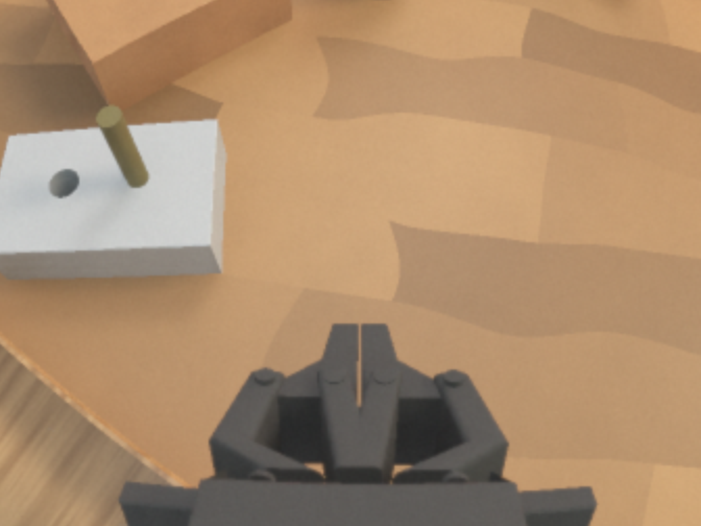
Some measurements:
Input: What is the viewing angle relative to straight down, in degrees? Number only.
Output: 25
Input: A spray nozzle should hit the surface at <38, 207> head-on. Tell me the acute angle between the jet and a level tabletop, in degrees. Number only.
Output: 90
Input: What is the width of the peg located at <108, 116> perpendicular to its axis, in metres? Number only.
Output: 0.010
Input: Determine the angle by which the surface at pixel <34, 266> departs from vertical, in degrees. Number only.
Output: 0
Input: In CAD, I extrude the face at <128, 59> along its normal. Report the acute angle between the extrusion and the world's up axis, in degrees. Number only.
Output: 90
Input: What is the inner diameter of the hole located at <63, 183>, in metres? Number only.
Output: 0.015
